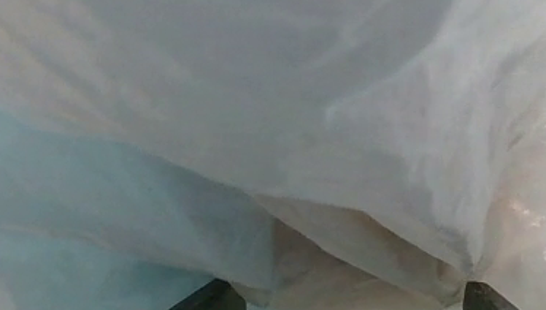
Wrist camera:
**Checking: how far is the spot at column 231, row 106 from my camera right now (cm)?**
~13.0cm

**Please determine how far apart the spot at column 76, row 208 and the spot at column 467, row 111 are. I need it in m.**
~0.082m

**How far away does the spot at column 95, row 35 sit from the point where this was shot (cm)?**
~12.3cm

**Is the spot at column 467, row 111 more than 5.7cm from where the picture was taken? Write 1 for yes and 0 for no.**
1

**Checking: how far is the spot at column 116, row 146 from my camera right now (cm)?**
~13.3cm

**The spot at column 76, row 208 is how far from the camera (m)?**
~0.132m

